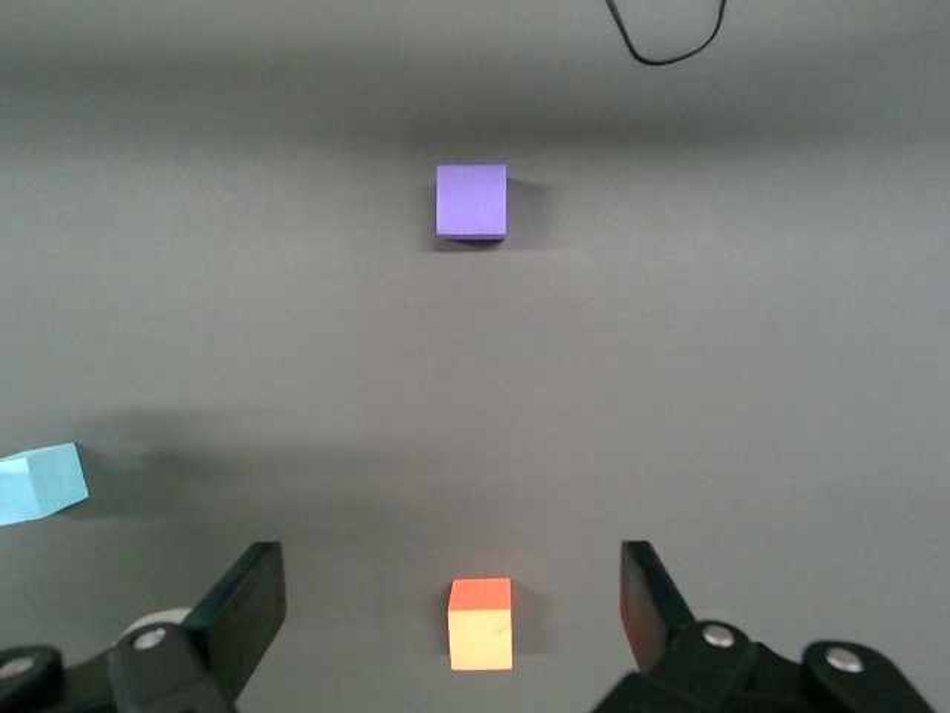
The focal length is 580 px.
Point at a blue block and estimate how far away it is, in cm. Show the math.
Position in the image: (40, 482)
Opposite edges: (32, 450), (45, 516)
Size in pixels = √((45 - 32)² + (516 - 450)²) = 67 px
Real size ≈ 6.7 cm
Distance from the camera = focal length · real size / size in pixels = 580 · 6.7 / 67 = 58.0 cm
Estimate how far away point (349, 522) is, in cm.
60.9
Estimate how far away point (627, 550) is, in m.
0.144
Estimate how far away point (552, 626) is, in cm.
61.4
